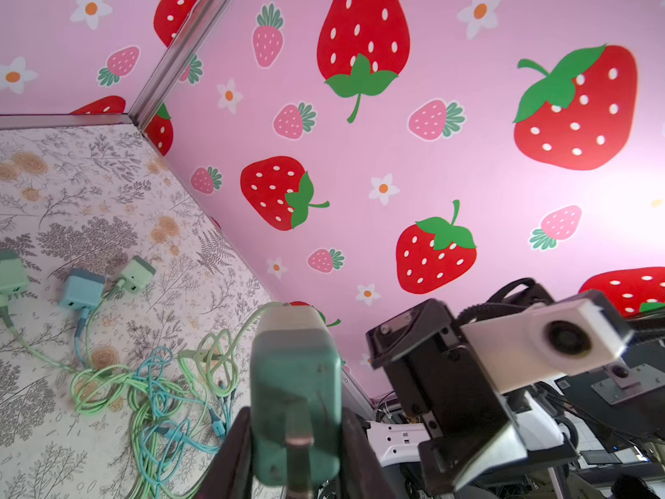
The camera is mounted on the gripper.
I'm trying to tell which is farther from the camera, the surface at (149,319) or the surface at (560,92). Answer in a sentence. It would be the surface at (560,92).
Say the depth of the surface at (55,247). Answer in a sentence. It's about 13.8 inches away.
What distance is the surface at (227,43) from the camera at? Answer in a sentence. I'd estimate 22.5 inches.
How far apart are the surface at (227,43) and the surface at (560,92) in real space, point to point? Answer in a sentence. They're about 24.4 inches apart.
